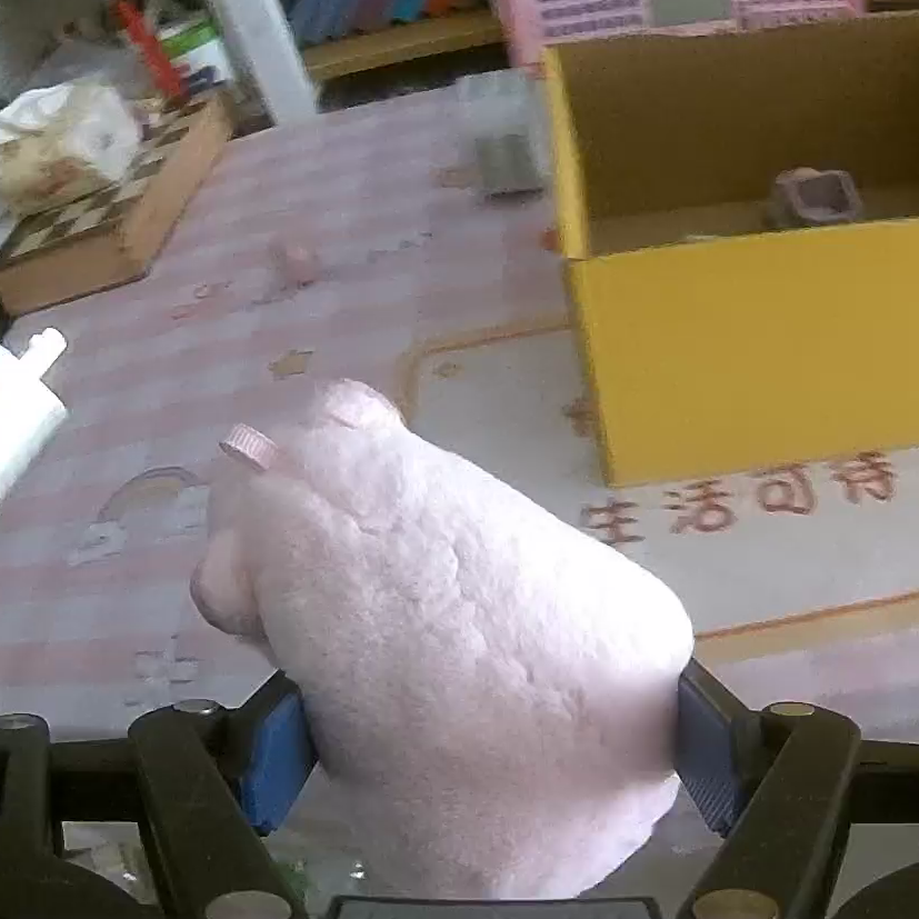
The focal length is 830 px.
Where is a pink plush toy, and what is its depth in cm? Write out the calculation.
Pixel: (458, 623)
Endpoints: (314, 738), (608, 545)
Apparent span = √((608 - 314)² + (738 - 545)²) = 352 px
Physical span ≈ 5.3 cm
Distance from the camera = focal length · physical span / apparent span = 830 · 5.3 / 352 = 12.5 cm
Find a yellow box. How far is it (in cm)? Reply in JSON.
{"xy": [841, 312], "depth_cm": 27.4}
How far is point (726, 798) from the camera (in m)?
0.094
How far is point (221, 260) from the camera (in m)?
0.571
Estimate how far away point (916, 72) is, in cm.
39.0
